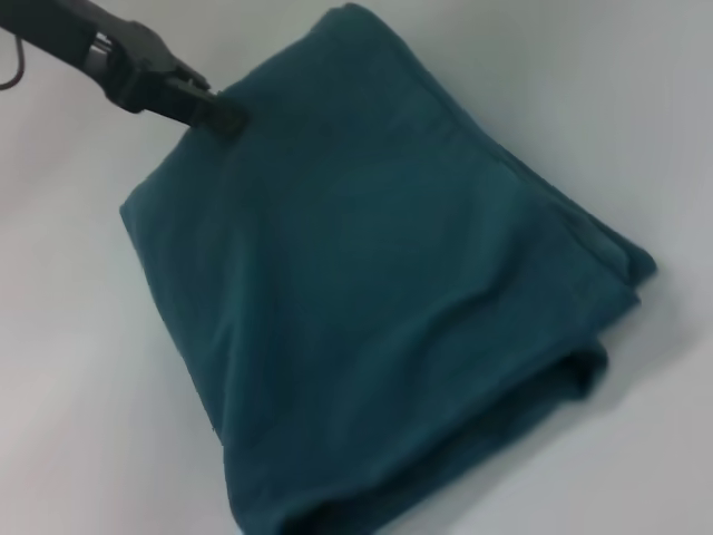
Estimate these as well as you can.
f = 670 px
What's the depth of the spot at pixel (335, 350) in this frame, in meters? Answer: Approximately 0.346 meters.
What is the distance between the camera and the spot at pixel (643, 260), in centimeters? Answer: Approximately 33.3 centimeters.
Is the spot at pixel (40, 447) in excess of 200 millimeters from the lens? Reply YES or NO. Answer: YES.
